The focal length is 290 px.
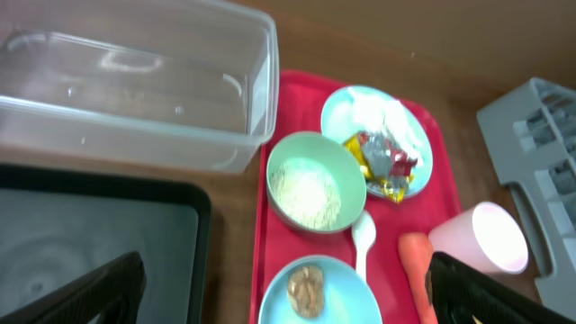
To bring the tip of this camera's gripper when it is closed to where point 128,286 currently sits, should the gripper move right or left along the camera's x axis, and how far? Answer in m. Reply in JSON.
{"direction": "left", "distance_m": 0.046}

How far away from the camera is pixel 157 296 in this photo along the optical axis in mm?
265

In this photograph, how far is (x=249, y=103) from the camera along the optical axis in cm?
39.2

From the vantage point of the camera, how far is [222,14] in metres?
0.341

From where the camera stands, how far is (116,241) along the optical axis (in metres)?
0.274

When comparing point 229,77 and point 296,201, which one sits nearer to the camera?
point 296,201

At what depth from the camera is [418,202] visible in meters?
0.416

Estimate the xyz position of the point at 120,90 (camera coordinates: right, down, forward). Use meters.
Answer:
(-0.203, -0.088, 0.350)

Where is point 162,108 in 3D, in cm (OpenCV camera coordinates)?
(-15.4, -6.7, 35.7)

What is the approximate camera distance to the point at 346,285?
0.294 m

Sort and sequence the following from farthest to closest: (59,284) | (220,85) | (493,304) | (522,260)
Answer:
(220,85) → (522,260) → (59,284) → (493,304)

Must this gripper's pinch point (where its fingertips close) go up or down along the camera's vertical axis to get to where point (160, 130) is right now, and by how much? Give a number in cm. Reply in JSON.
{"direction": "up", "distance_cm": 6.1}

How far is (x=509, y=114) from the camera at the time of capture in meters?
0.507

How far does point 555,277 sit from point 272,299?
406 mm

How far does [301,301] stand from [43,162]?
29.0cm

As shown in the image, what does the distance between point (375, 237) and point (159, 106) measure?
1.028ft

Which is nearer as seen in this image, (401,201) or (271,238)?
(271,238)

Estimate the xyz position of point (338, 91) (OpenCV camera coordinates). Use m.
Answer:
(0.075, -0.107, 0.435)

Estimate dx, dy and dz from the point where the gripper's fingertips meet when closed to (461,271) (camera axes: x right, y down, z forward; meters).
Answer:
(0.048, -0.004, -0.017)

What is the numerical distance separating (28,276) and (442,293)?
31.1cm

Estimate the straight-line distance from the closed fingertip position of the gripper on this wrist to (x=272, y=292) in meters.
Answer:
0.191

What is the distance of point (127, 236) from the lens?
0.279 m

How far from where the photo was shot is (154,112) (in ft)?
1.156

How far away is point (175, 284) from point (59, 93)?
0.251 meters

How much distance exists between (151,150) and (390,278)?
0.303m

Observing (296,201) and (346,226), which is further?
(296,201)

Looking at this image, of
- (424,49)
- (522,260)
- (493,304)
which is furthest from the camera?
(424,49)
